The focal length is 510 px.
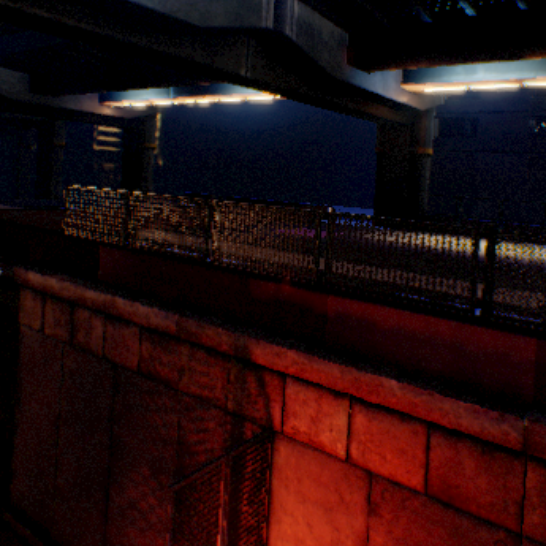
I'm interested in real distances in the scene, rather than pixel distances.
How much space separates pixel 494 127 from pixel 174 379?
34.1 m

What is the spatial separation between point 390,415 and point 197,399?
155 inches

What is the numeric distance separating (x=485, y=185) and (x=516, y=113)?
230 inches

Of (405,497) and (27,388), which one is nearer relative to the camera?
(405,497)

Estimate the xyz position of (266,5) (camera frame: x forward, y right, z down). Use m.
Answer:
(15.59, -0.20, -8.91)

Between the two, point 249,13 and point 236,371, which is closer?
point 236,371

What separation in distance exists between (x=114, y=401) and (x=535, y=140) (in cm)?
3393

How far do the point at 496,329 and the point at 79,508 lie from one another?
34.0ft

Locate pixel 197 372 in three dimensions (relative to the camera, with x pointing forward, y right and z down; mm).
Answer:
(9781, -1320, 1689)

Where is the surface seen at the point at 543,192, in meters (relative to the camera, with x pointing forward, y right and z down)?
(34.30, 19.43, -5.86)

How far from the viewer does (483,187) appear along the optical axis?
3689cm

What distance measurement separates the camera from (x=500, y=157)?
35757mm

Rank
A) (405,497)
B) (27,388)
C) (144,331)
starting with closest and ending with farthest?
(405,497), (144,331), (27,388)

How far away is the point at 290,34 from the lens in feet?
55.0

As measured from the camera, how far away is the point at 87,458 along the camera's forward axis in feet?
40.6

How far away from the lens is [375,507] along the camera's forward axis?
774 centimetres

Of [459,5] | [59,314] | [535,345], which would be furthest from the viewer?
[459,5]

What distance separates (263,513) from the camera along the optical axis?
353 inches

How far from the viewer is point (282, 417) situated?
28.3 ft

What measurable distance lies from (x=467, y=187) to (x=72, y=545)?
38370mm

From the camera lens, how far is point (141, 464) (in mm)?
11147

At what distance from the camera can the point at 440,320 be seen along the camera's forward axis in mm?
6915

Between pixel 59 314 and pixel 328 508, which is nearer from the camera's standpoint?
pixel 328 508
